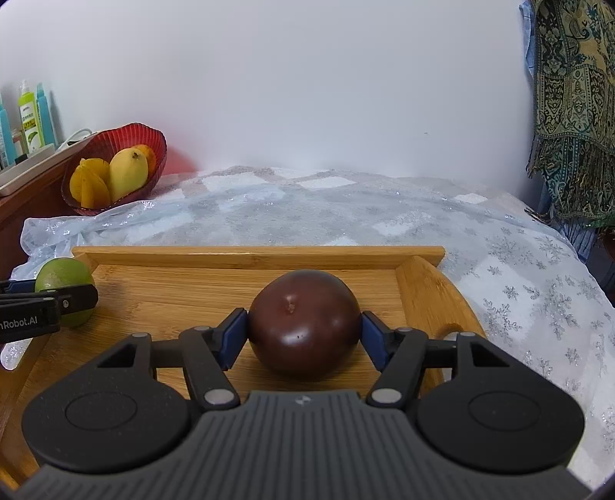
Does the surface at <186, 160> fall at a range of less than 20cm from the camera? Return a boolean. false
Check if the surface at <209, 234> is closer to camera than the surface at <372, 437>. Return a boolean. false
What distance separates the surface at <402, 157> from the camera? No need to be exact. Tell me briefly. The surface at <402, 157> sits 50cm from the camera.
How far away from the viewer does the surface at <110, 156> sit? No need to be exact. Answer in a sentence. The distance from the camera to the surface at <110, 156> comes out to 46cm.
Less than 28cm between the lens and the surface at <396, 100>? Return a boolean. false
Along the viewing direction, how far away is the surface at <104, 72>? No need to be exact. Answer in a sentence. Seen from the camera, the surface at <104, 72> lies at a depth of 44cm.
